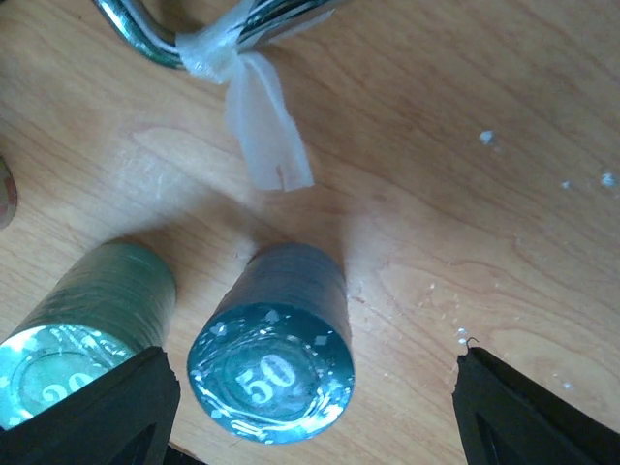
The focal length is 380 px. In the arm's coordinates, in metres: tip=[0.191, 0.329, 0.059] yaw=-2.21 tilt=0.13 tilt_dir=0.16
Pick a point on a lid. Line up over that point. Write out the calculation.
Lid: pixel (269, 368)
Spot straight below the gripper: (314, 366)
Error right in the image ≈ -0.009 m
Error up in the image ≈ 0.007 m
Image right, in the arm's axes = (cos(yaw), sin(yaw)) = (cos(-2.21), sin(-2.21)) = (-0.597, -0.803)
Image up, in the arm's axes = (-sin(yaw), cos(yaw)) = (0.803, -0.597)
Move = error right · image right + error up · image up = -0.009 · (-0.597, -0.803) + 0.007 · (0.803, -0.597) = (0.011, 0.003) m
New position = tip + move = (0.191, 0.329) + (0.011, 0.003) = (0.202, 0.332) m
Distance to move = √(0.011² + 0.003²) = 0.011 m
Lined up before moving (within 0.02 m)? 0.011 < 0.02, so yes
